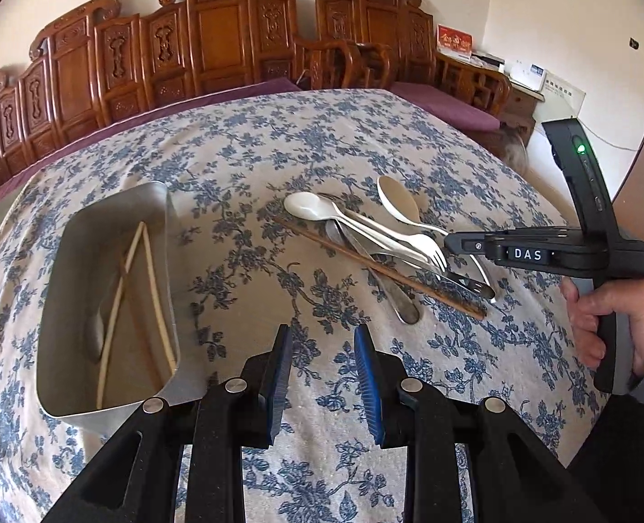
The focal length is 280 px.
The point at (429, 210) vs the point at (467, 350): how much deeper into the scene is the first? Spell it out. eleven centimetres
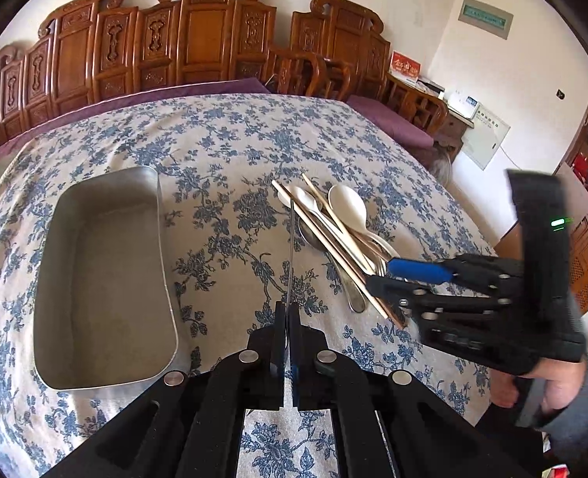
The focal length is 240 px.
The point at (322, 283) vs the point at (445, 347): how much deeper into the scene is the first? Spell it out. thirteen centimetres
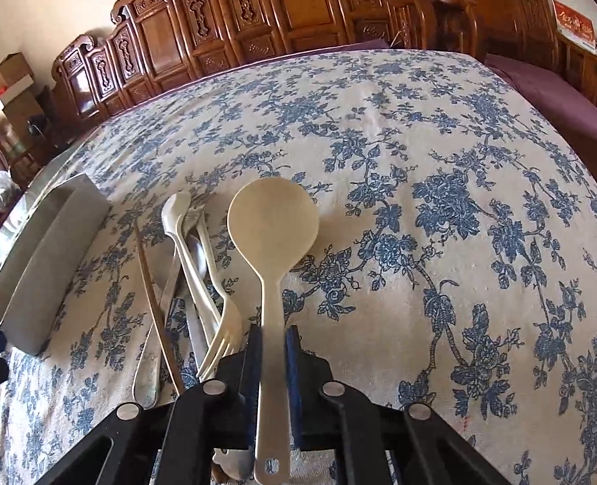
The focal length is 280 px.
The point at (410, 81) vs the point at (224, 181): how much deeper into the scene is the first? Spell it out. seven centimetres
